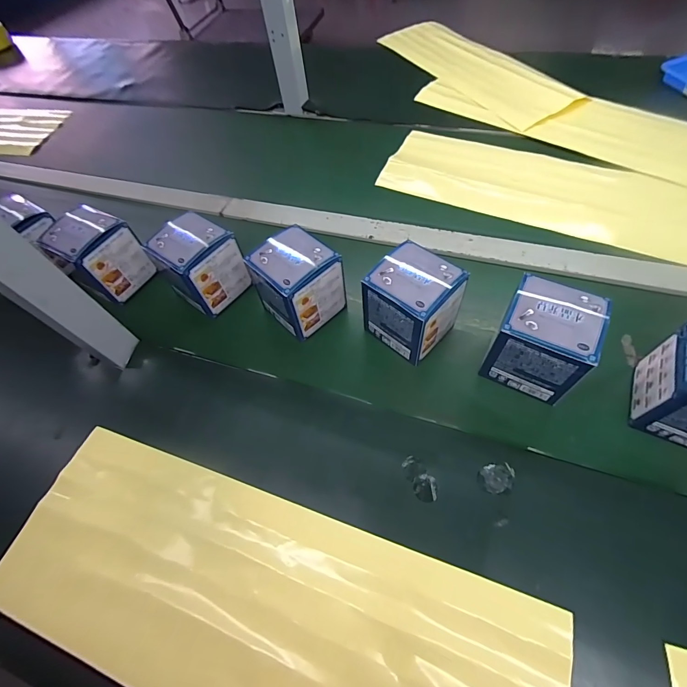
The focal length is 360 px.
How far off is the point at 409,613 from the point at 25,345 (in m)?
0.72

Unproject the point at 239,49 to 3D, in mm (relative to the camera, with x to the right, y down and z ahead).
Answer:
(-360, -1018, 1215)

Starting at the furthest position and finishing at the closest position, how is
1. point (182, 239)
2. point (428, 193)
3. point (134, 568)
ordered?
point (428, 193), point (182, 239), point (134, 568)

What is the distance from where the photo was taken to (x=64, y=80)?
101.4 cm

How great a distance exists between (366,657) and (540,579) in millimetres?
155

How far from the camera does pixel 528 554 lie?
1.024 ft

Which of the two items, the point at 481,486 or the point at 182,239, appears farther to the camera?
the point at 182,239

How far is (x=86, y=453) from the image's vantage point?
38.3cm

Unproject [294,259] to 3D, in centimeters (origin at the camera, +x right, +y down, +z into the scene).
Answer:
(-5.4, -9.4, 39.4)

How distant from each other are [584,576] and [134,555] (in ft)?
1.33

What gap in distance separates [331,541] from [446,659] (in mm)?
119

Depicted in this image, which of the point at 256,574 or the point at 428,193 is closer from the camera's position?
the point at 256,574

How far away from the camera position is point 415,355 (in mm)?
407

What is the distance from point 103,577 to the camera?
0.34 meters

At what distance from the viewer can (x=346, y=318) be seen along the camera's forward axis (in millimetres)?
473

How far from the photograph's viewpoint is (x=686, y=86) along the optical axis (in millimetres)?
614

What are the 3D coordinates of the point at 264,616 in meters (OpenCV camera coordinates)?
(-0.066, 0.226, 0.303)

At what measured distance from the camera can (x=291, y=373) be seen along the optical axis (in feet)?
1.50

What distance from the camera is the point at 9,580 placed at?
33.6 centimetres

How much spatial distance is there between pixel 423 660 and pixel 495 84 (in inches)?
34.72

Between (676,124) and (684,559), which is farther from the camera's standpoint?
(676,124)

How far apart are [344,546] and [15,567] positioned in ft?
1.01

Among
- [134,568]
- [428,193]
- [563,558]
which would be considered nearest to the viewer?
[563,558]
